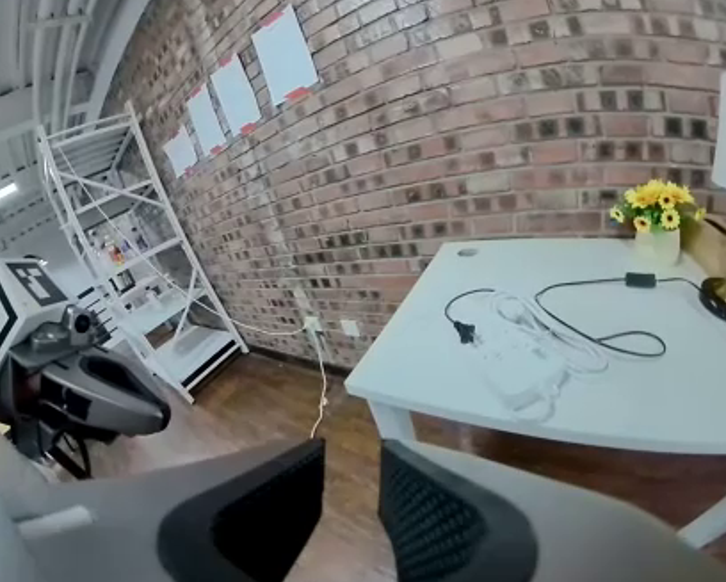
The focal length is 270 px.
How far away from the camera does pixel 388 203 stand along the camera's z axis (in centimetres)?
87.2

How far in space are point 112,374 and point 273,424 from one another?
1.333 m

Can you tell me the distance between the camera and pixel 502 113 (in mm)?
580

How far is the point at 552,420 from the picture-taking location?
0.834ft

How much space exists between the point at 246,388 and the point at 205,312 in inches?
33.92

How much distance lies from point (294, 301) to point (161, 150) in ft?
4.259

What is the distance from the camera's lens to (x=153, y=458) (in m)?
1.248

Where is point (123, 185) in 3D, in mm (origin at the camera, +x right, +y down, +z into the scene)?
(-2179, -1005, 1888)

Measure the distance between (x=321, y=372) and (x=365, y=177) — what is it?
1182mm

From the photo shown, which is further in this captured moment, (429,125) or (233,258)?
(233,258)

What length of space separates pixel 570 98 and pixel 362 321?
1.074 meters

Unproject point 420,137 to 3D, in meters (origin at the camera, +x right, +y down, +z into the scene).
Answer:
(0.167, -0.440, 0.714)

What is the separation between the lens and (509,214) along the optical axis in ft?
2.301

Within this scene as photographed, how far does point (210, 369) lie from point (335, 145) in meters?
1.761

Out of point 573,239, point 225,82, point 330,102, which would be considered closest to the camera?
point 573,239

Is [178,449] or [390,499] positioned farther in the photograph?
[178,449]

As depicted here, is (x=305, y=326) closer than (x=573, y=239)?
No

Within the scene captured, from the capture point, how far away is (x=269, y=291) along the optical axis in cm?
146.6

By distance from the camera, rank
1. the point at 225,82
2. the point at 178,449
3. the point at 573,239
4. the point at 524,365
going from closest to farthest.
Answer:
the point at 524,365
the point at 573,239
the point at 225,82
the point at 178,449

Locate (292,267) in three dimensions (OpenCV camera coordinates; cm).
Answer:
(-33.9, -11.4, 127.1)

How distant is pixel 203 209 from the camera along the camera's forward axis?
1.400 m

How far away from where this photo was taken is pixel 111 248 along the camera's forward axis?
50.59 inches

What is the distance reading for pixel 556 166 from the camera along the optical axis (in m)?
0.579
